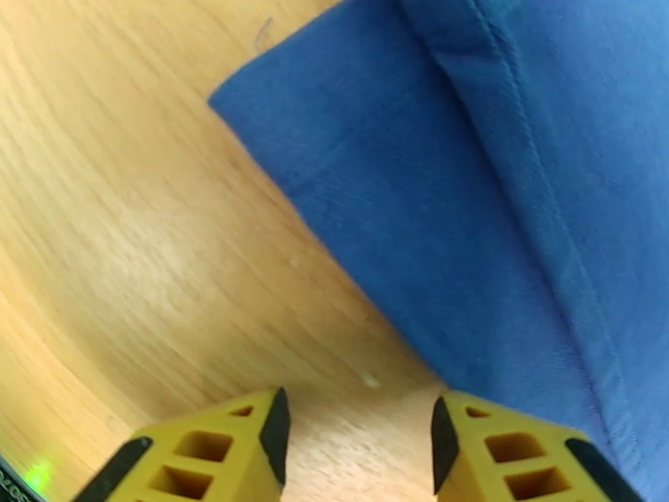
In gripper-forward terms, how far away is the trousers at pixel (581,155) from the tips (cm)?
About 3.6cm.
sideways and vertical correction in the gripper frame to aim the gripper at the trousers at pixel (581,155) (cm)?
It's 5.7cm to the right and 5.2cm up in the gripper's frame.
